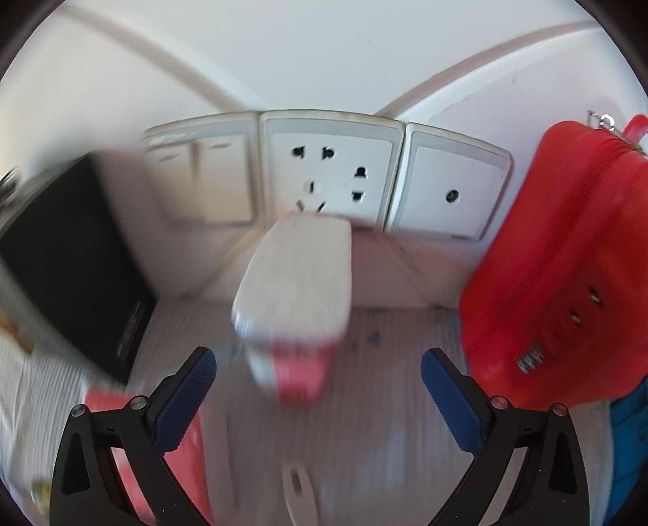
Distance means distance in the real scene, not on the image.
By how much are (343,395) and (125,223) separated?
213 mm

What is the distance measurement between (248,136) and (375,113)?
2.55 inches

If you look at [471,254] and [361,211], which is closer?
[361,211]

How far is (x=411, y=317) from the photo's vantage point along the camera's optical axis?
0.224m

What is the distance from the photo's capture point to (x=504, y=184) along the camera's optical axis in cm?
11.8

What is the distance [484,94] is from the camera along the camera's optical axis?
0.288 ft

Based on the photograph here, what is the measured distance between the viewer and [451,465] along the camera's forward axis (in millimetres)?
129

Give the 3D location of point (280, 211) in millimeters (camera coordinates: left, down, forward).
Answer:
(23, -38, 143)

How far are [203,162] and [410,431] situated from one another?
0.226m

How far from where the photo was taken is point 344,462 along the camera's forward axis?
139mm

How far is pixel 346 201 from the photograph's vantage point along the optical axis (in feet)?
0.454

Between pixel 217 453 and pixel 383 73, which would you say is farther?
pixel 217 453

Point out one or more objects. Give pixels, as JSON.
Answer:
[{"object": "blurred tissue pack", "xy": [296, 300]}]

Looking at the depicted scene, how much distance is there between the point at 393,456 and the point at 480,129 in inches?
8.71

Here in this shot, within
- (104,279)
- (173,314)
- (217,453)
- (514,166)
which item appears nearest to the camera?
(514,166)

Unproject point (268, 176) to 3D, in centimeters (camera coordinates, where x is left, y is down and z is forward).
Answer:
(2.7, -5.3, 12.6)

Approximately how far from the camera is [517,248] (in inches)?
4.40

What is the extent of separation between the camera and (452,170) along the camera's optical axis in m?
0.119
